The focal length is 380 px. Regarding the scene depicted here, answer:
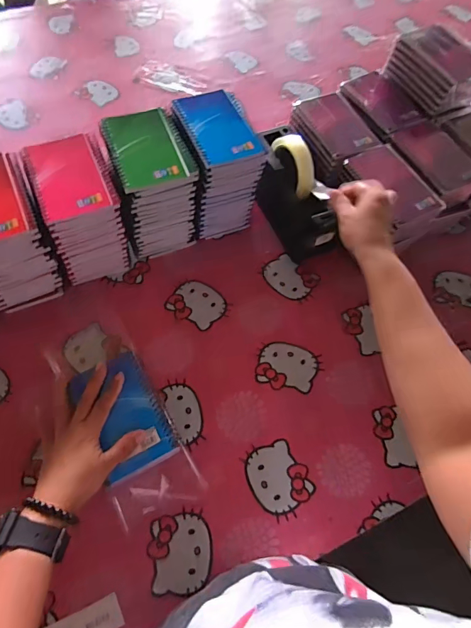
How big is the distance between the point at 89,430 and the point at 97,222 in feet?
0.814

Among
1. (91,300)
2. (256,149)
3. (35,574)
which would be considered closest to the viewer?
(35,574)

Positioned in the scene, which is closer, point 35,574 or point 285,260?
point 35,574

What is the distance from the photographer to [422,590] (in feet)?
1.395

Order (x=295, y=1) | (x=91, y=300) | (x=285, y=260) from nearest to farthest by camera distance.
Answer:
(x=91, y=300) < (x=285, y=260) < (x=295, y=1)

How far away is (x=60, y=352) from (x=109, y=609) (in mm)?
302

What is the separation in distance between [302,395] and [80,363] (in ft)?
1.008

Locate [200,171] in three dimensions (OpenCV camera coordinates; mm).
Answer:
(-46, -185, 486)

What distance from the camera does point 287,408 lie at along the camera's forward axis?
0.520 m

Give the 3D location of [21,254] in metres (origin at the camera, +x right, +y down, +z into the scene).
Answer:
(-0.265, -0.074, 0.445)

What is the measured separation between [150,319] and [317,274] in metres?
0.271

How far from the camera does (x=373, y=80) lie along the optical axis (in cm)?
69.2

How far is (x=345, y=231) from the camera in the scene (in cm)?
46.0

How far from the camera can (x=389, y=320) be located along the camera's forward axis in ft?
1.378

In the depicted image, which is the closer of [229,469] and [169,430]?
[169,430]

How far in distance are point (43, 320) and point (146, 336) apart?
147 millimetres

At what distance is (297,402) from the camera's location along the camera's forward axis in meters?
0.527

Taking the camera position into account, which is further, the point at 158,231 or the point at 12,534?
the point at 158,231

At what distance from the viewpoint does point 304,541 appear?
18.14 inches

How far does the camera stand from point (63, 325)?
52.2cm

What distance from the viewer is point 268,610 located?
258mm

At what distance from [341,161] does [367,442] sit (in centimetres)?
39.9

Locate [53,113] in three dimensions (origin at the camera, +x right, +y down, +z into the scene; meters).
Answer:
(-0.356, -0.392, 0.704)
